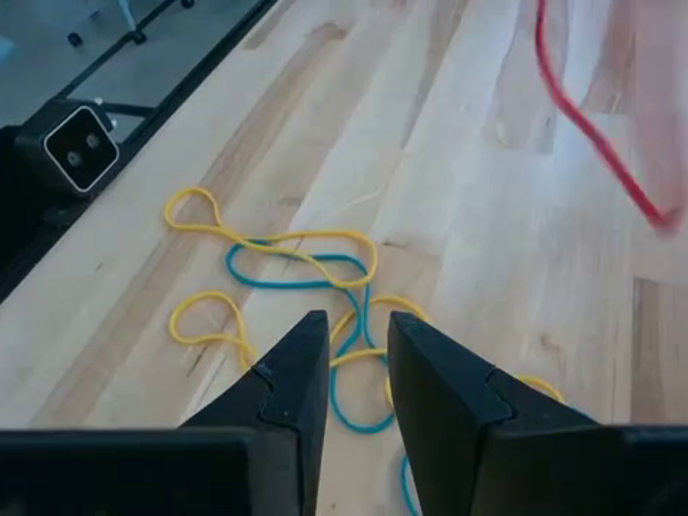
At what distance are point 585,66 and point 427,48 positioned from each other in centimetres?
11.6

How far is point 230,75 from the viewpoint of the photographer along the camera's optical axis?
383 millimetres

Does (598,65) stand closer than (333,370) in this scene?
No

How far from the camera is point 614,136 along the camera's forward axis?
289 millimetres

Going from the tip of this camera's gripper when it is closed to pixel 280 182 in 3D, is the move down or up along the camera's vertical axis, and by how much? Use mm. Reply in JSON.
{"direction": "up", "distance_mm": 65}

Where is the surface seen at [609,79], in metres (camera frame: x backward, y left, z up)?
(-0.324, -0.181, 0.122)

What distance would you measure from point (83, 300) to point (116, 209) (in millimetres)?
70

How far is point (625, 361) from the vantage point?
20.2 centimetres

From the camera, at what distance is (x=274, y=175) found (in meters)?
0.298

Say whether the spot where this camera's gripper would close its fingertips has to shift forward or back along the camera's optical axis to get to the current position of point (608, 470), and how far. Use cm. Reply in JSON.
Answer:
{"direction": "back", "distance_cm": 6.9}

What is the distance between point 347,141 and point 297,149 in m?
0.034

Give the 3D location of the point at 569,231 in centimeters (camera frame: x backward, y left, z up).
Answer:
(-24.8, -11.7, 1.4)

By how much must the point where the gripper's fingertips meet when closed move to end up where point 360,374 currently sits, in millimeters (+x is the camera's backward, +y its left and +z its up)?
(-99, -2, -34)

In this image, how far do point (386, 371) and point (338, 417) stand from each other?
0.095 ft

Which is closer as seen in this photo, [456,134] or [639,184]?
[639,184]

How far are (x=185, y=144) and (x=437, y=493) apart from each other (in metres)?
0.307

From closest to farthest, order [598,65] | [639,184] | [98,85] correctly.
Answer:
[639,184] → [598,65] → [98,85]

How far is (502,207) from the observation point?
0.262m

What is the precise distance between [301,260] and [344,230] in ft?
0.100

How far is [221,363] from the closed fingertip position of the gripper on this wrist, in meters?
0.130

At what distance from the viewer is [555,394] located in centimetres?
19.5

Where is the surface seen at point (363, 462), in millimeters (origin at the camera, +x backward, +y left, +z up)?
(-186, -7, -81)

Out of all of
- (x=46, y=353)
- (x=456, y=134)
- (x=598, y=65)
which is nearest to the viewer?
(x=46, y=353)

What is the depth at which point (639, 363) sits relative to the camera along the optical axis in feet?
0.659

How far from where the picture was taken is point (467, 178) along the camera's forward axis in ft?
0.917

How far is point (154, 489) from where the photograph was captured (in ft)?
0.111

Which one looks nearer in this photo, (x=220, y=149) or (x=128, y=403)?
(x=128, y=403)
